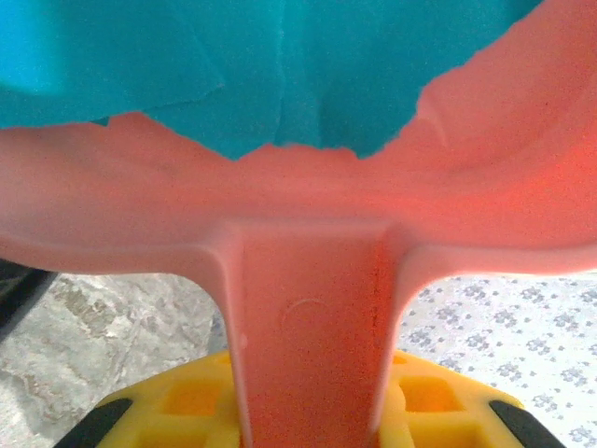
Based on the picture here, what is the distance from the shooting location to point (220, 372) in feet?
0.24

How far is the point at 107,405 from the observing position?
0.210 feet

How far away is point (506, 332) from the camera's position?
839 mm

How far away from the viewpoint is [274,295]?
0.06m

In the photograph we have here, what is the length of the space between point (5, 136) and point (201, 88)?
37mm

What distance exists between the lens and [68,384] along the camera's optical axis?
42.7 cm

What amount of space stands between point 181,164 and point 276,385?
0.05 m

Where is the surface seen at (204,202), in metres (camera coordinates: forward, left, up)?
(0.070, 0.019, 0.004)

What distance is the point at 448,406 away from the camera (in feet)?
0.23

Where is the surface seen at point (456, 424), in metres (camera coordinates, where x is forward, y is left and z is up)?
(0.061, -0.026, -0.033)

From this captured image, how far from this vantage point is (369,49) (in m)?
0.07

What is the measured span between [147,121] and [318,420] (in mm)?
67

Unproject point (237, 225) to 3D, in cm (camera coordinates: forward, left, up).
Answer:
(6.1, 1.1, 0.0)

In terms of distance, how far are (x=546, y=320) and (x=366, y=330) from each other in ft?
3.18

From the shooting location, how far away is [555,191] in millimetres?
69

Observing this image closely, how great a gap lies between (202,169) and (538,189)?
0.220 ft

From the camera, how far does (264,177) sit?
0.247 ft
